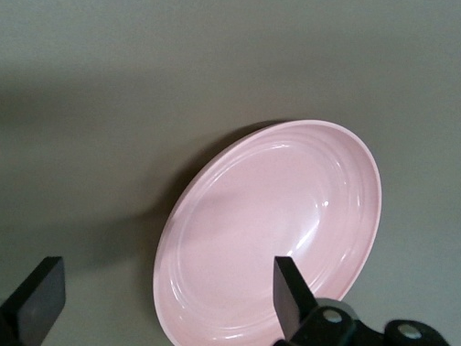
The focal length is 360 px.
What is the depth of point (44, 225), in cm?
20.1
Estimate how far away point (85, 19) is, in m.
0.180
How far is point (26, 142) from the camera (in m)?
0.184
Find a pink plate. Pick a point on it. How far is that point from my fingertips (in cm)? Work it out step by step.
Where the fingertips would meet: at (170, 264), depth ≈ 16.4 cm
Pink plate: at (294, 189), depth ≈ 27.2 cm
Forward = object depth - fingertip depth = 27.2 - 16.4 = 10.8 cm
Right of the fingertips ≈ 8.9 cm
Down from the fingertips ≈ -1.6 cm
Total distance = √(forward² + right² + down²) = √(10.8² + 8.9² + (-1.6)²) = 14.1 cm
